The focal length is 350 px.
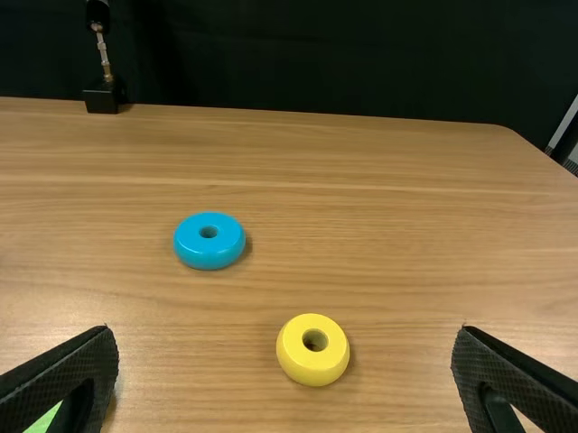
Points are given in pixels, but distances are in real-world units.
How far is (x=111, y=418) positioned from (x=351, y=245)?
0.235 meters

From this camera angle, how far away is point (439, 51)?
0.642m

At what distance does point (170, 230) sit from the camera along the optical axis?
0.338 meters

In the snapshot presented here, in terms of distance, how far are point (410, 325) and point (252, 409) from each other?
0.136m

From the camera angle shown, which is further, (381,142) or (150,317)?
(381,142)

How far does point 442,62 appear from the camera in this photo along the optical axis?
65.3 centimetres

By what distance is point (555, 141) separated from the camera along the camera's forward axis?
28.90 inches

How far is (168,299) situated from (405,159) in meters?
0.373

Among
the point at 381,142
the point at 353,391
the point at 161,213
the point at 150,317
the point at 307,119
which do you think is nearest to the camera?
the point at 353,391

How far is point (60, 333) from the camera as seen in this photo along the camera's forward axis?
24.3 cm

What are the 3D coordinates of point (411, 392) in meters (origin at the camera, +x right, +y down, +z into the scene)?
(0.085, 0.116, 0.230)

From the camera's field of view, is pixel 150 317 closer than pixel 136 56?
Yes

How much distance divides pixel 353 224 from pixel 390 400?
182 mm

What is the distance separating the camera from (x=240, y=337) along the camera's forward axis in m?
0.252

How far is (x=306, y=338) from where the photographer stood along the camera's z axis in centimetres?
23.8

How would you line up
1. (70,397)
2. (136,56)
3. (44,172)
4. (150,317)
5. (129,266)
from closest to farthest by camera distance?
(70,397) → (150,317) → (129,266) → (44,172) → (136,56)

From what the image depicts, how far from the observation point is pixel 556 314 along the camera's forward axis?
294mm

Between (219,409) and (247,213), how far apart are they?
0.650 ft

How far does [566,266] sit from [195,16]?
0.652 m

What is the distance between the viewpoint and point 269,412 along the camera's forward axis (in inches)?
8.39

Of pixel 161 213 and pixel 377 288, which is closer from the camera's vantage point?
pixel 377 288

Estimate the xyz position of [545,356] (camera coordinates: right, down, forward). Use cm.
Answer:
(19.7, 10.4, 26.0)

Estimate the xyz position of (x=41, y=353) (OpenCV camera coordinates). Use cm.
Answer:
(-16.1, 9.0, 23.1)
